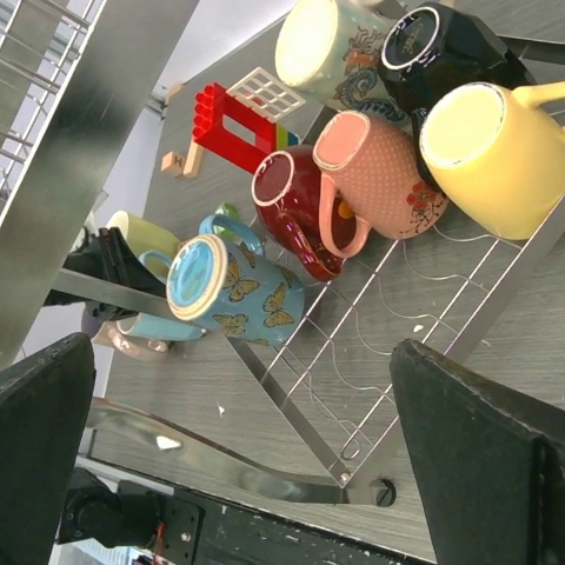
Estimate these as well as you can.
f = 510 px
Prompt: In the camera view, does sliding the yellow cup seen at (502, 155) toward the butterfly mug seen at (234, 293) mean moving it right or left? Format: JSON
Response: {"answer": "left"}

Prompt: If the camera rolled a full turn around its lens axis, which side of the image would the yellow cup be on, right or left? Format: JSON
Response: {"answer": "right"}

